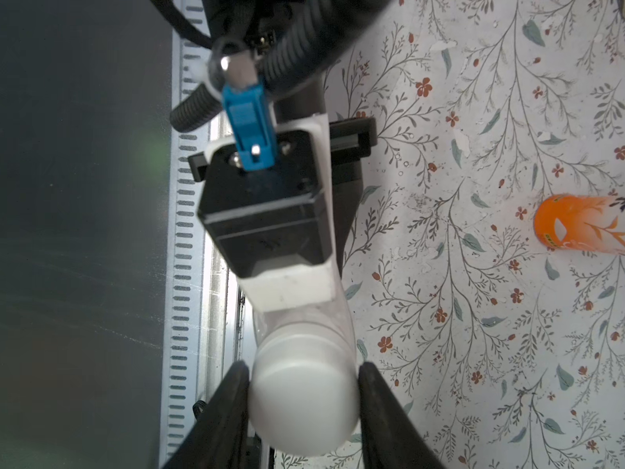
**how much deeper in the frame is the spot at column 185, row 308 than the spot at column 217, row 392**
Roughly 216mm

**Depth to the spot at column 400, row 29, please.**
Roughly 286mm

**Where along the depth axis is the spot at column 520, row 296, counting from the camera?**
Roughly 327mm

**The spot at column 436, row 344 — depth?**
Roughly 324mm

